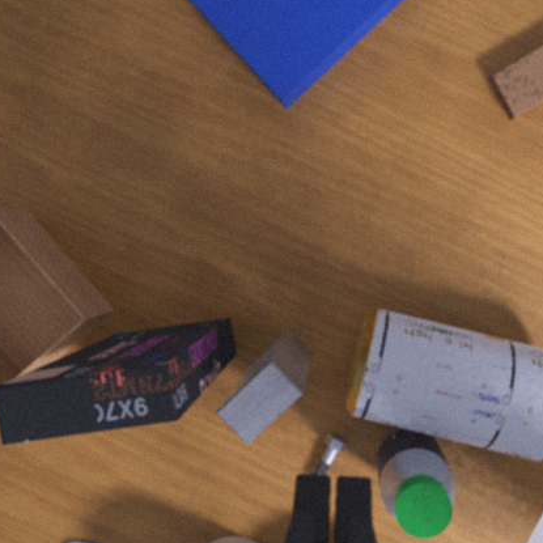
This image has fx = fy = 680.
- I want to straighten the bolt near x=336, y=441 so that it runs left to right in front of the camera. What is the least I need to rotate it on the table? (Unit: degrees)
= 63
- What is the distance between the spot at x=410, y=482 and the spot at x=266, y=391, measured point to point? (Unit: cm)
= 9
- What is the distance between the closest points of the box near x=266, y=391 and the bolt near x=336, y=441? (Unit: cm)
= 4
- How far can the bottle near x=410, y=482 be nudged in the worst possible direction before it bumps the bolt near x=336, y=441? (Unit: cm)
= 2
